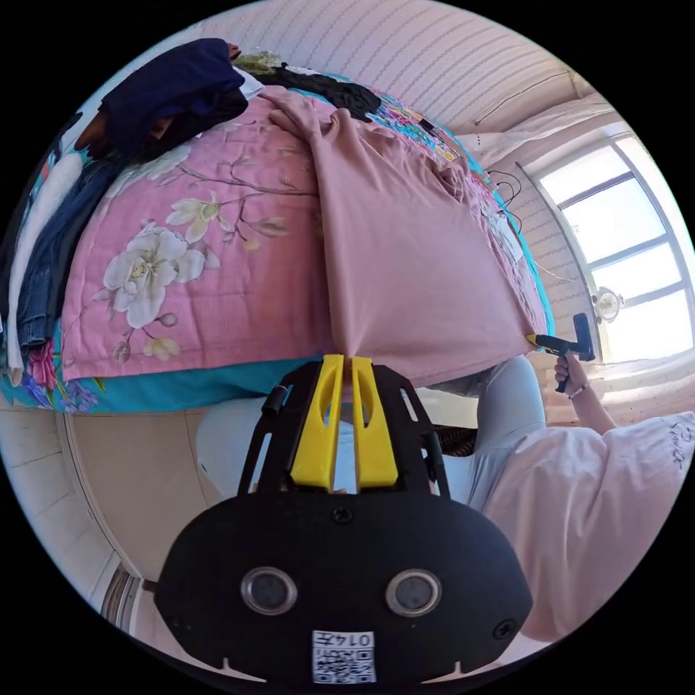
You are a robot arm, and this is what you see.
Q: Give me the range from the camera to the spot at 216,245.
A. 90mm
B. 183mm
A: B. 183mm
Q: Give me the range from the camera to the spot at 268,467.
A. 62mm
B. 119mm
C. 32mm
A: A. 62mm
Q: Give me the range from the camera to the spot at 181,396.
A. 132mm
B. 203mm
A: B. 203mm
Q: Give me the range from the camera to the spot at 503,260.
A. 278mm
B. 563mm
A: B. 563mm
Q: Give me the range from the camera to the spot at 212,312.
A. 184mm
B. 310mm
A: A. 184mm
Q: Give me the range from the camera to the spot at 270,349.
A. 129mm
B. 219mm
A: B. 219mm
